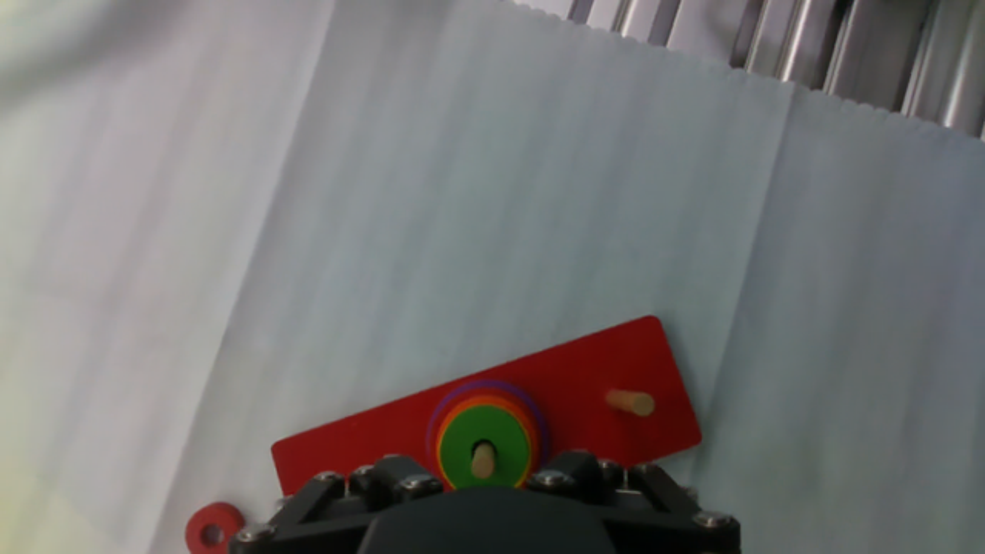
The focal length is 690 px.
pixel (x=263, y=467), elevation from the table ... 0 cm
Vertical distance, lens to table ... 32 cm
